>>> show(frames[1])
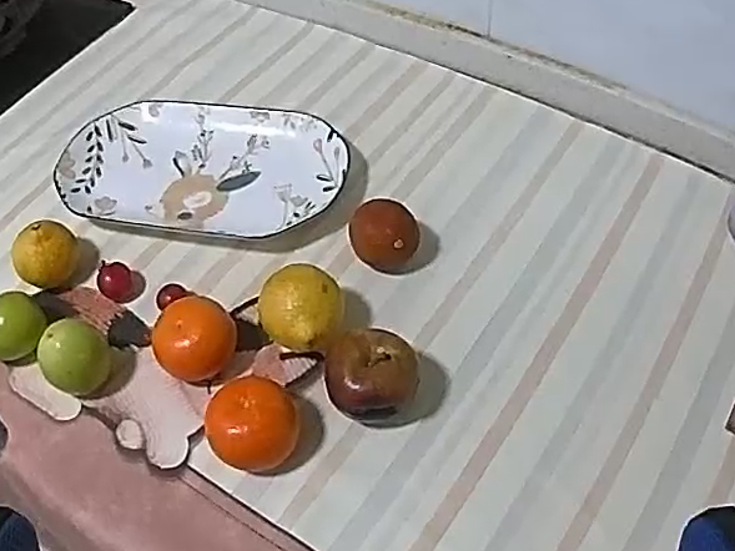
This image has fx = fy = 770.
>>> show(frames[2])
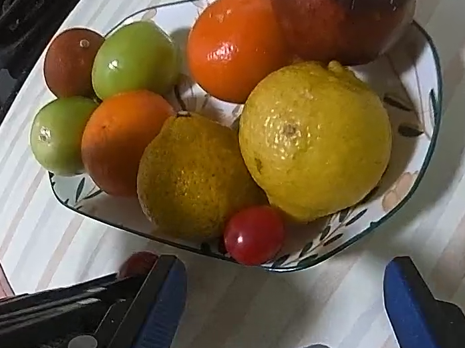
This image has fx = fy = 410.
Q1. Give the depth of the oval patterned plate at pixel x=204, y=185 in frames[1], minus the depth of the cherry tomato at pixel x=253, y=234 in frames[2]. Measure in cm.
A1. 52.1 centimetres

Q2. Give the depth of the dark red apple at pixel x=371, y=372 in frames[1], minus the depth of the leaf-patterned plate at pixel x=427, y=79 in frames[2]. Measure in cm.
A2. 33.0 centimetres

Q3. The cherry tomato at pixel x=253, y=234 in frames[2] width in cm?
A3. about 2.6 centimetres

